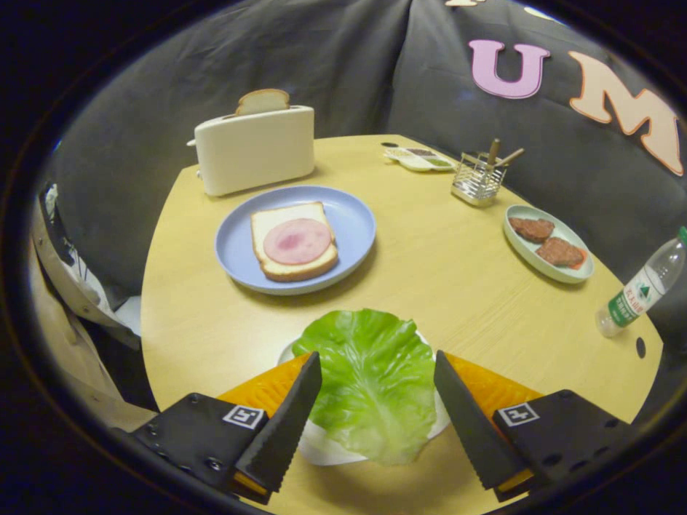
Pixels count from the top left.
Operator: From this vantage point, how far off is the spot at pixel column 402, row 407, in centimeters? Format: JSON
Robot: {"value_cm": 13.1}
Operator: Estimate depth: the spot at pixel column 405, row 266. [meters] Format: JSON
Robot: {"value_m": 0.284}
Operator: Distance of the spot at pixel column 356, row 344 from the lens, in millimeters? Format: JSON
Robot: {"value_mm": 175}
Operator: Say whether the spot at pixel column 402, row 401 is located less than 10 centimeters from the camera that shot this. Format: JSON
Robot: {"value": false}
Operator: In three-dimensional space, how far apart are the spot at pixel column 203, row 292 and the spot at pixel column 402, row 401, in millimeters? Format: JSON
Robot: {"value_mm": 250}
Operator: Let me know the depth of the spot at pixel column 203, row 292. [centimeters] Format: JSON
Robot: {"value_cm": 25.2}
